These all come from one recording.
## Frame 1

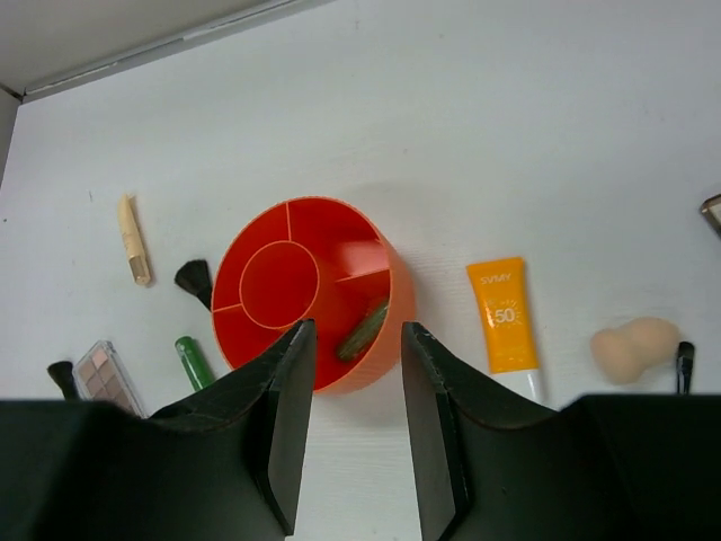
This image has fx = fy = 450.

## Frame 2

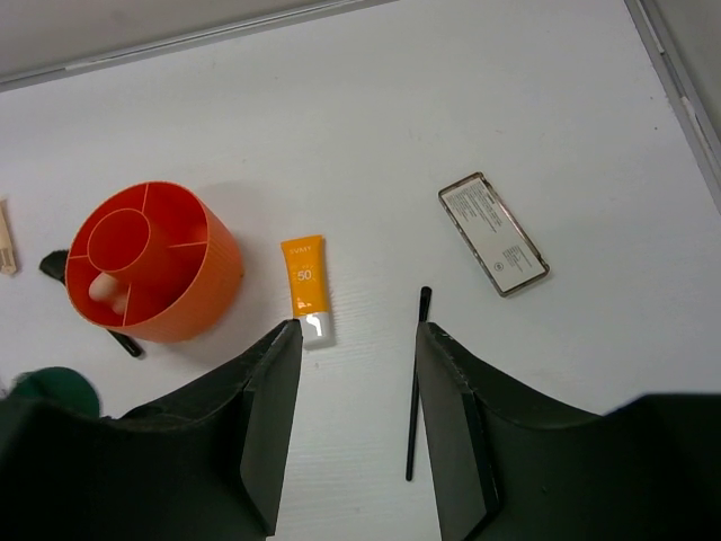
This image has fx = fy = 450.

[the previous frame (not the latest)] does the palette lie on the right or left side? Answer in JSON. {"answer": "left"}
